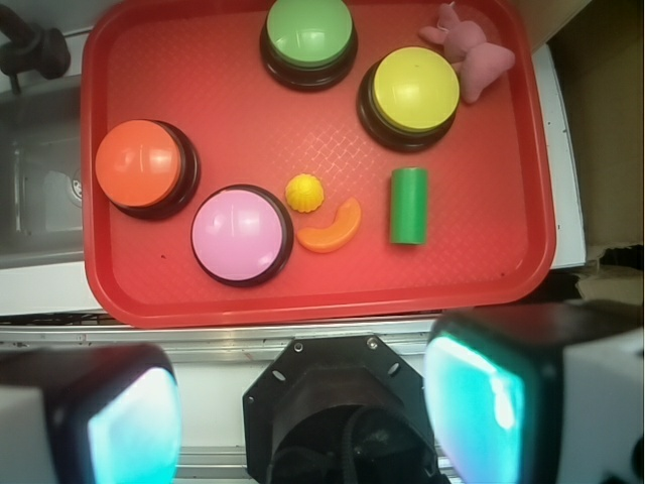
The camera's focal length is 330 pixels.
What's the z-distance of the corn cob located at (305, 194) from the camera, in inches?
I'd say 10.8 in.
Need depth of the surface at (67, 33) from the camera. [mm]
Around 291 mm.
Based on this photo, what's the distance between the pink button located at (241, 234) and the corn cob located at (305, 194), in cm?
approx 6.2 cm
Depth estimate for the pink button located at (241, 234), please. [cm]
Roughly 25.6 cm.
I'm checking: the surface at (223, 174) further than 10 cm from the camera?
Yep
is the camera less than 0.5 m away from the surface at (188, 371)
Yep
